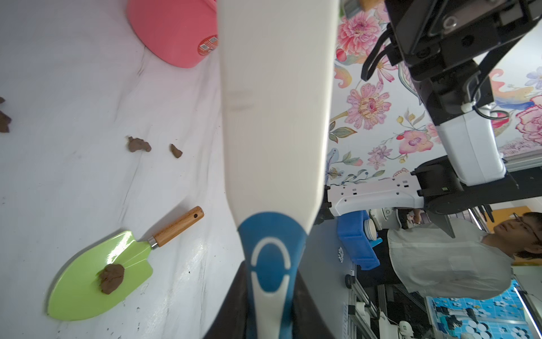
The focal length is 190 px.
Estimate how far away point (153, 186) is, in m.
0.318
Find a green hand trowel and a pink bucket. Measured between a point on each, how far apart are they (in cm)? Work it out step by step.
Green hand trowel: at (78, 299), depth ≈ 21.9 cm
Pink bucket: at (174, 26), depth ≈ 33.0 cm
Offset across the image ≈ 37.5 cm
Depth offset = 33.0 - 21.9 = 11.1 cm
Total distance = sqrt(offset across the image^2 + depth offset^2) = sqrt(37.5^2 + 11.1^2) = 39.1 cm
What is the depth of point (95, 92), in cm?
29.2
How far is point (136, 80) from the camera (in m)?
0.348
